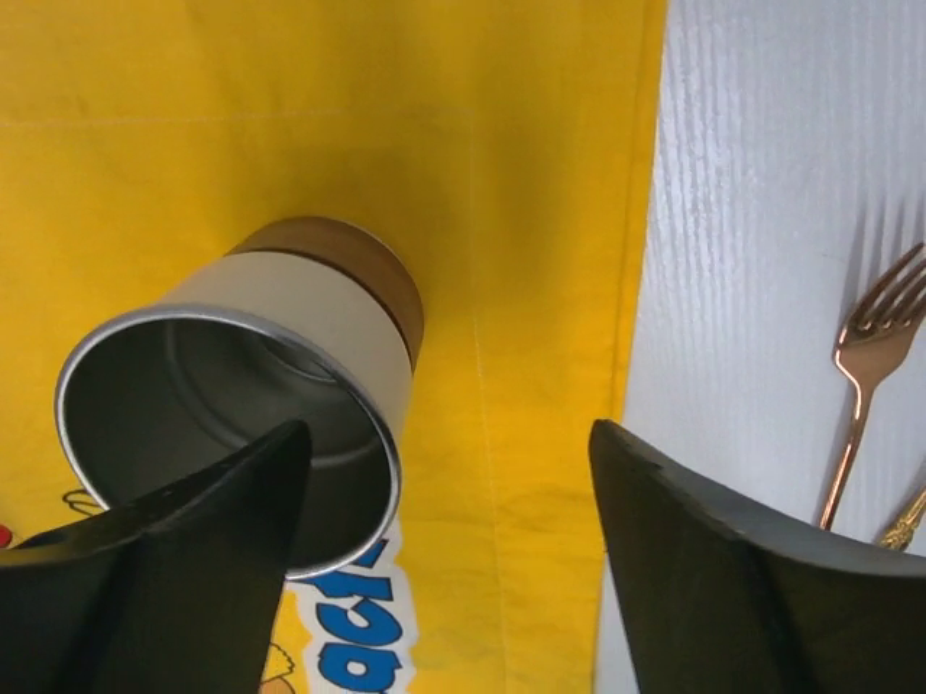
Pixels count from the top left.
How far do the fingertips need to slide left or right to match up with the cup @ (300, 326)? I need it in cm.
left: 3.1 centimetres
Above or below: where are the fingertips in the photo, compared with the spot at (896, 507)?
above
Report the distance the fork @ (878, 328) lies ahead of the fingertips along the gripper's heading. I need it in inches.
1.8 inches
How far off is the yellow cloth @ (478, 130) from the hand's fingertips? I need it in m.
0.086 metres
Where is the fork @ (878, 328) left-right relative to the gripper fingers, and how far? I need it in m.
right: 0.143 metres
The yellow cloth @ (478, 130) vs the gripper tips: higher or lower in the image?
higher
